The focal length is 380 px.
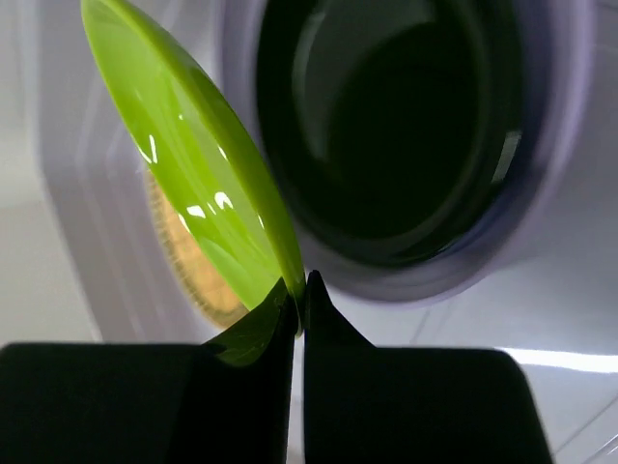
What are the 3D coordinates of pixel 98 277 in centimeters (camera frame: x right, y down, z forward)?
(-24.1, 5.4, 41.5)

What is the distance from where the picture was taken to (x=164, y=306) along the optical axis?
17.45 inches

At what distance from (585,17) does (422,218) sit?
90 millimetres

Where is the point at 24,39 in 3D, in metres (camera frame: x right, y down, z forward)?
(-0.184, -0.119, 0.236)

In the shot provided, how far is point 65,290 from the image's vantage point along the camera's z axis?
69.0cm

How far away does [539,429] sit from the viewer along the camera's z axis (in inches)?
1.19

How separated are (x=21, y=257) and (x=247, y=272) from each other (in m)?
0.67

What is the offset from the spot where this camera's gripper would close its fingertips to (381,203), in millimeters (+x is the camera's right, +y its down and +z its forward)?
(38, -32, 40)

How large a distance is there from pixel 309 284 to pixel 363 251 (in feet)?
0.26

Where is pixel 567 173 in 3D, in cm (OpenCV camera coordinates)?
(8.3, -1.9, 12.5)

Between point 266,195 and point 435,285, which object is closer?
point 266,195

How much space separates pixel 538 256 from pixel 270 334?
0.11 m

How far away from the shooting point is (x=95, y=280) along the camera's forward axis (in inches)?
16.25

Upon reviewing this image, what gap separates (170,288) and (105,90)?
0.764 feet

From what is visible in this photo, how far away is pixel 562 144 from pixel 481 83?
3.6cm

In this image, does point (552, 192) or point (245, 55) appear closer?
point (552, 192)

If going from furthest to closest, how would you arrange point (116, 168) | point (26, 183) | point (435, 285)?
1. point (26, 183)
2. point (116, 168)
3. point (435, 285)

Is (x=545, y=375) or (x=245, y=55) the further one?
(x=245, y=55)

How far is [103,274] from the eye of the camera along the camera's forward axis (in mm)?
418

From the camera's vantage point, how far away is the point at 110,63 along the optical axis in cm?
16.8

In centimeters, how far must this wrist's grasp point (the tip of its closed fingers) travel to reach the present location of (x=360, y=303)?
8.0

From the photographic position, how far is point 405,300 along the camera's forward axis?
0.607ft

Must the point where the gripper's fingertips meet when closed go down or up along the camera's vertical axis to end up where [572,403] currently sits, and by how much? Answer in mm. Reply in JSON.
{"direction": "down", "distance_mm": 50}

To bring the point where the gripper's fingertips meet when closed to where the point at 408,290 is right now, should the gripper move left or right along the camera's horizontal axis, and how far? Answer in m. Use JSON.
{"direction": "right", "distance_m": 0.050}

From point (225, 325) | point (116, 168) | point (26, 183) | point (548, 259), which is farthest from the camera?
point (26, 183)

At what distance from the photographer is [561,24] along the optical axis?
0.373 feet

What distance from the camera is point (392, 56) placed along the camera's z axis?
0.534ft
